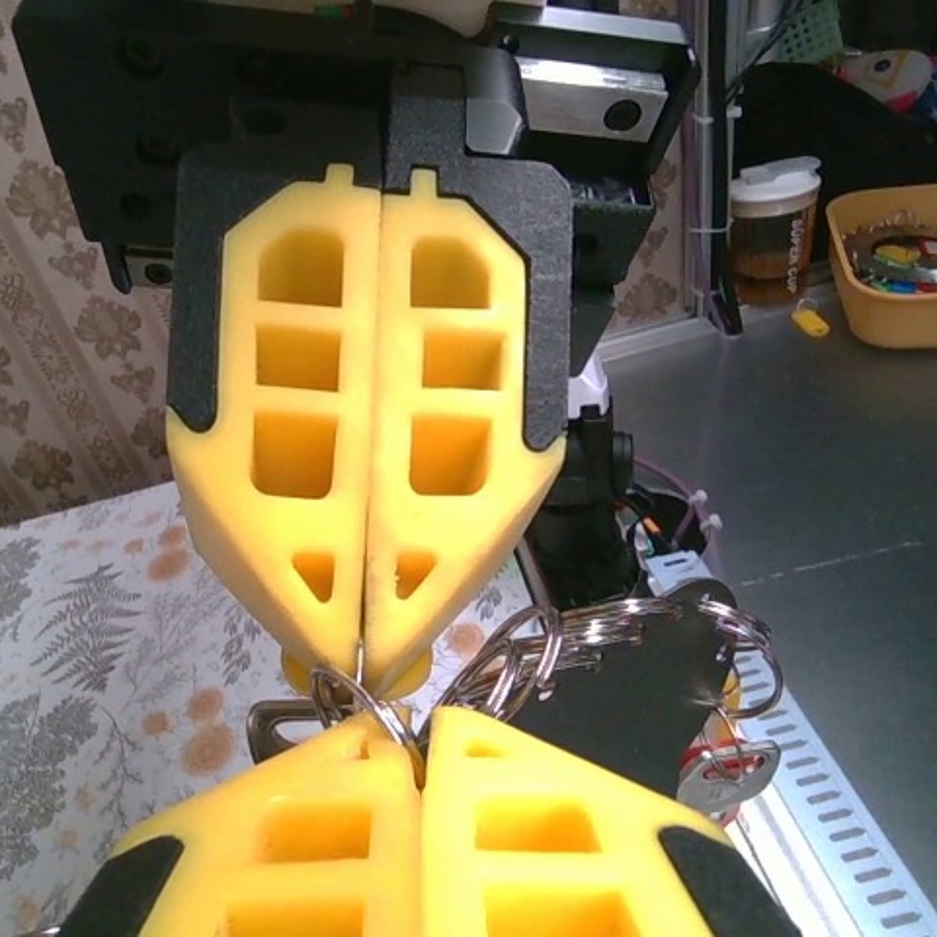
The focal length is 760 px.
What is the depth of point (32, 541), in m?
0.786
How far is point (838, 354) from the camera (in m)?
0.735
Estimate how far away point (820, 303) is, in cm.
79.4
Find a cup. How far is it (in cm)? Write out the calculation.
Position in the image: (774, 194)
Edge pixels: (775, 162), (775, 303)
Apparent size = 303 - 162 = 141 px
Real size ~ 14.2 cm
Distance from the camera = focal length * real size / apparent size = 760 * 14.2 / 141 = 76.5 cm
